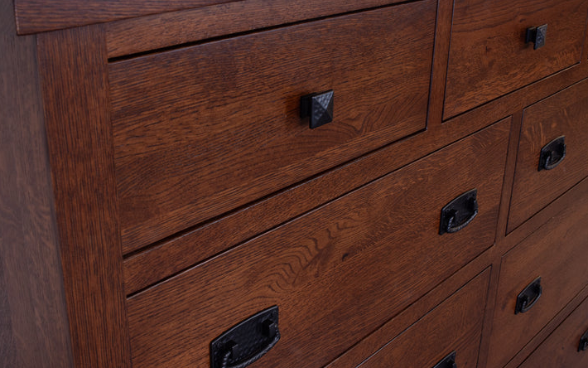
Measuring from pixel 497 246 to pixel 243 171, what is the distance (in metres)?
0.62

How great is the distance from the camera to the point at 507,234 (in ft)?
3.59

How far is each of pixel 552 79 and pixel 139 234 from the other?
2.66ft

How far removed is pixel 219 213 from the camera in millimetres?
603

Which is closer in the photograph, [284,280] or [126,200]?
[126,200]

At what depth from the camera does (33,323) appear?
58 centimetres

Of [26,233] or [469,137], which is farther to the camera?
[469,137]

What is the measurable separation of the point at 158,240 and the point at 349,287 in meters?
0.30

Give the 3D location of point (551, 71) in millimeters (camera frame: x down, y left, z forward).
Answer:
(-186, -426, 1066)

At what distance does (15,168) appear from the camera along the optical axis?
0.52 meters

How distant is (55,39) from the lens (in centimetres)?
44

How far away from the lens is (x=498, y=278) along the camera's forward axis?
111cm

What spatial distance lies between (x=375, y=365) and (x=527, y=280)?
47 centimetres

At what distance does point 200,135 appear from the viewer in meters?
0.56

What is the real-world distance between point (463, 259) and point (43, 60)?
74cm

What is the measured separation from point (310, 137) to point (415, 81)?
189mm

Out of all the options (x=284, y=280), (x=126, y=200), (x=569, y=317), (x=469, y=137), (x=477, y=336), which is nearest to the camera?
(x=126, y=200)

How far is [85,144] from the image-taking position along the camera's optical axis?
48 cm

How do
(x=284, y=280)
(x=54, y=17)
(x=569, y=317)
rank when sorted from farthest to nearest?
(x=569, y=317) → (x=284, y=280) → (x=54, y=17)

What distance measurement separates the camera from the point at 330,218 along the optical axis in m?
0.73

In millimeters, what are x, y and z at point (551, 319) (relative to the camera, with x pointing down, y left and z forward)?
(291, -552, 1380)

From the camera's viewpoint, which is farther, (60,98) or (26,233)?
(26,233)

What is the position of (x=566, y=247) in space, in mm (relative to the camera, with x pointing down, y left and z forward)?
(130, -560, 1324)
